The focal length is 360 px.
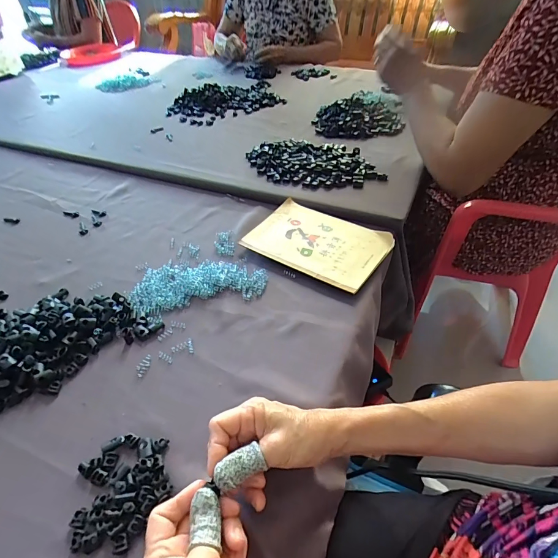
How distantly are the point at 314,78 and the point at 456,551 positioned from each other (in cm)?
135.0

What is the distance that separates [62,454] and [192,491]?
0.169 metres

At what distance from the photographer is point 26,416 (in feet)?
1.292

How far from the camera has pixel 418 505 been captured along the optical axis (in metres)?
0.384

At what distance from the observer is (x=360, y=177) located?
694 millimetres

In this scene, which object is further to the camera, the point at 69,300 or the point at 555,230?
the point at 555,230

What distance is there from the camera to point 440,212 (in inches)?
31.01

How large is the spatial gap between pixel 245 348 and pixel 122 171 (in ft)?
1.961

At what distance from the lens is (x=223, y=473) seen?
11.10 inches

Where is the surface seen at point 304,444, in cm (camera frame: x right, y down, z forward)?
(2.1, 14.1, 30.0)

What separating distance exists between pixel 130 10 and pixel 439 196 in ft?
7.082

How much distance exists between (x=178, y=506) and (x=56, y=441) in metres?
0.180

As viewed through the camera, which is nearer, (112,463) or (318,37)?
(112,463)

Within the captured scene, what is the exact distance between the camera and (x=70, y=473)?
0.349 m

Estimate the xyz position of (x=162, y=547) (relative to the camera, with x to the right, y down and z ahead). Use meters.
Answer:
(-0.084, 0.193, 0.255)

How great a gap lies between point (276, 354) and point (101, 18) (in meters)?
2.248

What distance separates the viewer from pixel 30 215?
2.328 ft

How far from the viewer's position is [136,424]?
379 millimetres

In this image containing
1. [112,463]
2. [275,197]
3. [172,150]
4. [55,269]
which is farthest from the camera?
[172,150]

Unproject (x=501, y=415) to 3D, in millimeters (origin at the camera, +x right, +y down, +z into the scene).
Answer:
(195, 120, 308)

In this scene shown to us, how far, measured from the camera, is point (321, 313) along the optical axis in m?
0.480

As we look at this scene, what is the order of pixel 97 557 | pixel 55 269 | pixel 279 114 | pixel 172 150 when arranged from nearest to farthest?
pixel 97 557
pixel 55 269
pixel 172 150
pixel 279 114

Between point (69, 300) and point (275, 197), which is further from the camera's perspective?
point (275, 197)
